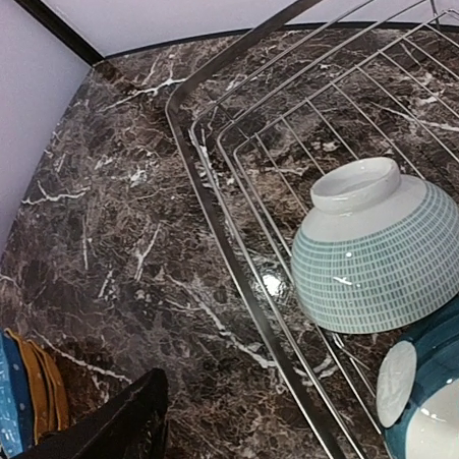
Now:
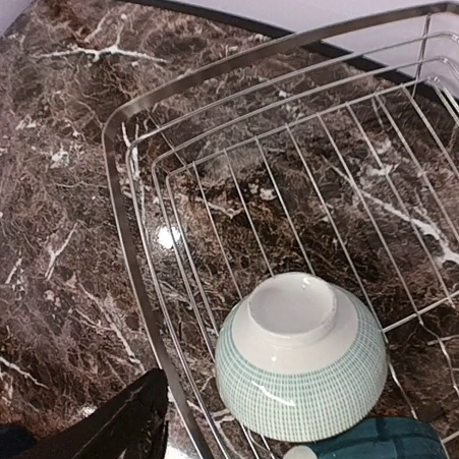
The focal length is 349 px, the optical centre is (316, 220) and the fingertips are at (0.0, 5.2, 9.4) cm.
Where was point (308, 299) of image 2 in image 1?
[367, 172]
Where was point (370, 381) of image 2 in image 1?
[453, 239]
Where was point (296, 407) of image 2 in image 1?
[375, 274]
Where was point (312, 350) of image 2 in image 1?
[380, 209]
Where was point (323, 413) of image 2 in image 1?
[406, 278]
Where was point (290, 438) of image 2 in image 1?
[378, 326]
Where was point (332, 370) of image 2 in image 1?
[405, 225]
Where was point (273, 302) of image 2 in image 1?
[336, 188]
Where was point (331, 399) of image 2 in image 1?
[411, 258]
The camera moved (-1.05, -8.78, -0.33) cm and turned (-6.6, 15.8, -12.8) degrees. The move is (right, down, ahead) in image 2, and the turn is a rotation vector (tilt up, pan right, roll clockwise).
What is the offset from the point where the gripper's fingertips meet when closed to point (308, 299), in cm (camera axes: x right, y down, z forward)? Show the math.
Same point in image 1: (367, 172)
Lens distortion: small
With the camera's turn undone = (367, 172) rotated by (6.6, -15.8, 12.8) degrees = (285, 133)
Shift in y = 133 - 299 = -166 px
Pixels from centre = 133 - 220 = -87 px
Depth = (focal length · move down - pixels from centre · move ahead) / shift = (349 · (-8.78) - (-87) · (-0.33)) / (-166) = (-3064.22 - 28.71) / (-166) = -3092.93 / (-166) = 18.6 cm
Right of the camera = (x - centre x) · depth / focal length = (308 - 316) · 18.6 / 349 = -0.4 cm
Down from the camera = (y - centre y) · depth / focal length = (299 - 220) · 18.6 / 349 = 4.2 cm
From the fingertips = (right, down, depth) - fingertips = (-0.4, 4.2, 18.6) - (0.0, 5.2, 9.4) = (-0.4, -1.0, 9.2) cm
Between the fingers? no
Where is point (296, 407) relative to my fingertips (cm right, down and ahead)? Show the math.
Same point in image 1: (375, 274)
Lens distortion: too large to triangulate
Estimated depth ≈ 16.0 cm
Right of the camera ≈ -1.0 cm
Down from the camera ≈ 9.5 cm
From the fingertips = (right, down, depth) - fingertips = (-1.0, 9.5, 16.0) - (0.0, 5.2, 9.4) = (-1.0, 4.3, 6.6) cm
Between the fingers? no
